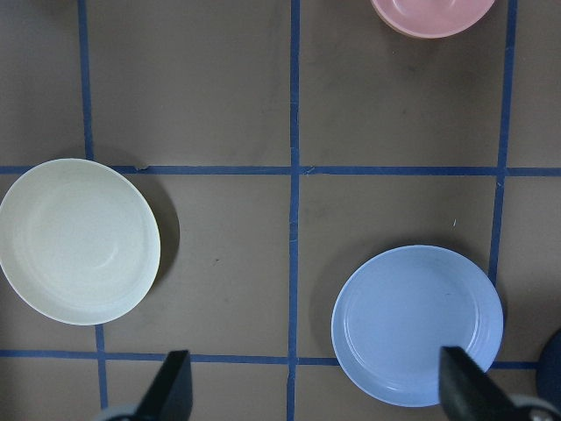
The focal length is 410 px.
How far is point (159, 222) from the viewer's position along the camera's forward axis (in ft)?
1.635

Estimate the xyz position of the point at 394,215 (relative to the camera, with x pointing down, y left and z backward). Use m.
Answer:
(0.006, -0.134, -0.485)

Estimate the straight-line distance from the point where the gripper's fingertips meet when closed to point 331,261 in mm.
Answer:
341

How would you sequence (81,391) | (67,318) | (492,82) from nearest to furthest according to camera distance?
(492,82) → (67,318) → (81,391)

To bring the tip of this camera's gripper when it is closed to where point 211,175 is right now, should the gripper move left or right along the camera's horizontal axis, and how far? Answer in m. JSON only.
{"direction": "left", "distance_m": 0.096}

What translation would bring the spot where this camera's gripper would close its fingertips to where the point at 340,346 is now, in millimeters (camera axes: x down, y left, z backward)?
(107, -59, -337)

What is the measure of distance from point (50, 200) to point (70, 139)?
0.078 metres

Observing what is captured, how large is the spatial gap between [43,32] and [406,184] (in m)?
0.460

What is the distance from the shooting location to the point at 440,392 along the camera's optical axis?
14.6 centimetres

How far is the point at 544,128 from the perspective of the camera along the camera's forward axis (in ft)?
1.518

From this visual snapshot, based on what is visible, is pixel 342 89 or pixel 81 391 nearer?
pixel 342 89

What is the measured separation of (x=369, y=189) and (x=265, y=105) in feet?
0.513

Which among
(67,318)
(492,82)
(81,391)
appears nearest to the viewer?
(492,82)

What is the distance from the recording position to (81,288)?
0.508 m

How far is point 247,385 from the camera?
1.725ft

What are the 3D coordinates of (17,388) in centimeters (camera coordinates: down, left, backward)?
(23.8, 35.6, -54.2)

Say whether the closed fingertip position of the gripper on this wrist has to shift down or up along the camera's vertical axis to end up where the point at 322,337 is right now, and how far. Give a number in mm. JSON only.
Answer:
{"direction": "down", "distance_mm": 101}

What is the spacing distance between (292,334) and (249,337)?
54mm

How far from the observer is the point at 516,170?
1.546 ft

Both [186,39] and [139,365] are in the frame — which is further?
[139,365]

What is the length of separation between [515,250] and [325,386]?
287 mm

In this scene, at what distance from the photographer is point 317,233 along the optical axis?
1.616 ft

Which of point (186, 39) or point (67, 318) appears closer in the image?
point (186, 39)

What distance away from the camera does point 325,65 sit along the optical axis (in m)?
0.463

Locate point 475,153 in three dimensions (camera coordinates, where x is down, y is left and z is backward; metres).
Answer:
(-0.066, -0.223, -0.470)

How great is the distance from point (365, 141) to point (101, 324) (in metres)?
0.401

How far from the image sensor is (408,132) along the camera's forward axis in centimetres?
47.0
